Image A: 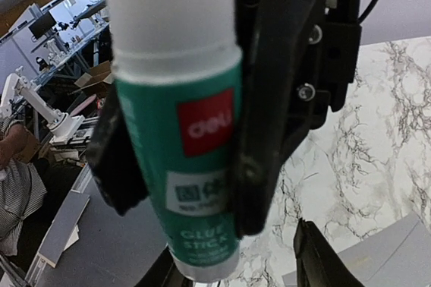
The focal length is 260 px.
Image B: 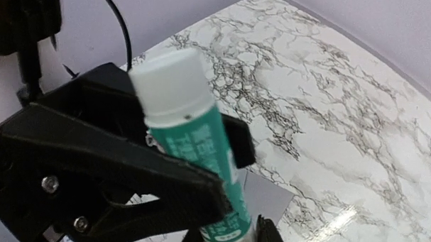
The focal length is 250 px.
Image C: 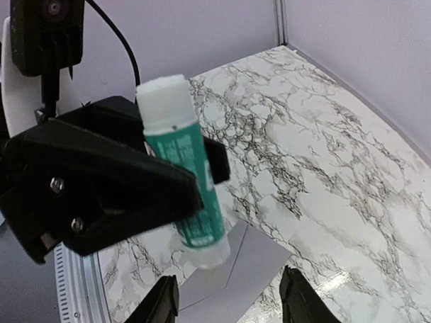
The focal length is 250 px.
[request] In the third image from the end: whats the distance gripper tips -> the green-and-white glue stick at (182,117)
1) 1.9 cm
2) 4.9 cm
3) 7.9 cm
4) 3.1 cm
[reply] 3) 7.9 cm
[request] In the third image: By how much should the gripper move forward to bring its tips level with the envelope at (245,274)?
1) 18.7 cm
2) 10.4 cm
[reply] 1) 18.7 cm
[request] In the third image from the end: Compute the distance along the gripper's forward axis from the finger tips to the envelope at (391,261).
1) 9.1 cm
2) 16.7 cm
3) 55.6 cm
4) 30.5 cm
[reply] 1) 9.1 cm
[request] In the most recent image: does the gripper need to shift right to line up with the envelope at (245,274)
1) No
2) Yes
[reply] 2) Yes
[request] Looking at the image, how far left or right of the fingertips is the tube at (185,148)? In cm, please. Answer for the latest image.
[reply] 1.2 cm to the left
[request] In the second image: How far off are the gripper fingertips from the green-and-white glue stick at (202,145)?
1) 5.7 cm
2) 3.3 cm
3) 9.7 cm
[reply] 1) 5.7 cm
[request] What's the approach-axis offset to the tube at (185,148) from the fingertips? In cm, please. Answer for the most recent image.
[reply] 0.9 cm
